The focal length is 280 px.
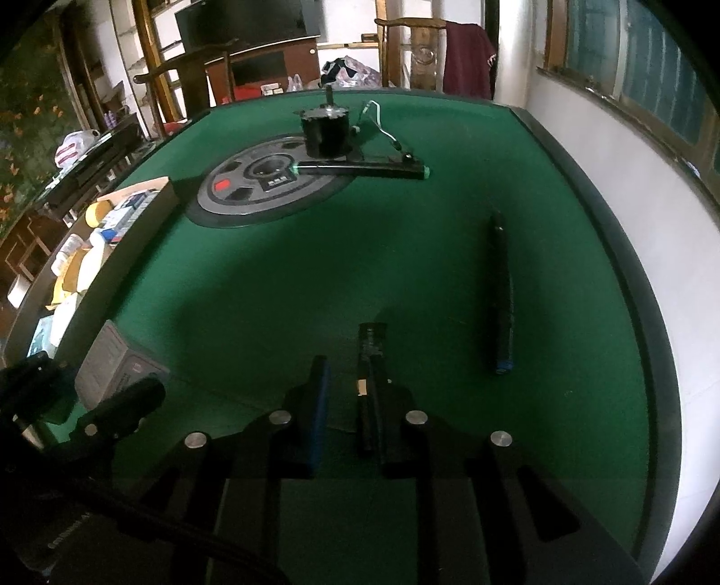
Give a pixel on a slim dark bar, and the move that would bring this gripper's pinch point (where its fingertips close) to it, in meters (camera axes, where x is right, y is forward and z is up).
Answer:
(371, 342), offset (0.013, 0.018, 0.012)

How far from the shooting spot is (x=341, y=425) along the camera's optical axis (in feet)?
0.46

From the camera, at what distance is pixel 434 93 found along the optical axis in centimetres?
49.2

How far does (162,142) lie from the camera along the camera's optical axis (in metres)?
0.49

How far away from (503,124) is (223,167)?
48.6 centimetres

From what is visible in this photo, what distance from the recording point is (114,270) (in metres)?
0.21

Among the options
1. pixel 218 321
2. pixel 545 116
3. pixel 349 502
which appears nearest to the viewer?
pixel 349 502

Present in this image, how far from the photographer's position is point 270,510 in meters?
0.05

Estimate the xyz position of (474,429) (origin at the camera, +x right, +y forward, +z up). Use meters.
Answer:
(0.071, 0.128, -0.072)

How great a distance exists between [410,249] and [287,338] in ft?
0.37

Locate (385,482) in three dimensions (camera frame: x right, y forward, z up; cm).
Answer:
(2.0, 11.8, -9.4)

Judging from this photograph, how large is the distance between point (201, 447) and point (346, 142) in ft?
1.08

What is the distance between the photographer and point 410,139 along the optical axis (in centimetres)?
32.9

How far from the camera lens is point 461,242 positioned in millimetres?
207

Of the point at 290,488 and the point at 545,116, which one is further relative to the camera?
the point at 545,116

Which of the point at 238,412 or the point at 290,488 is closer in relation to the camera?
the point at 290,488

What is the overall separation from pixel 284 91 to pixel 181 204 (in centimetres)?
219.2

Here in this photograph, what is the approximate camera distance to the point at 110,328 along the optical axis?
0.10 metres
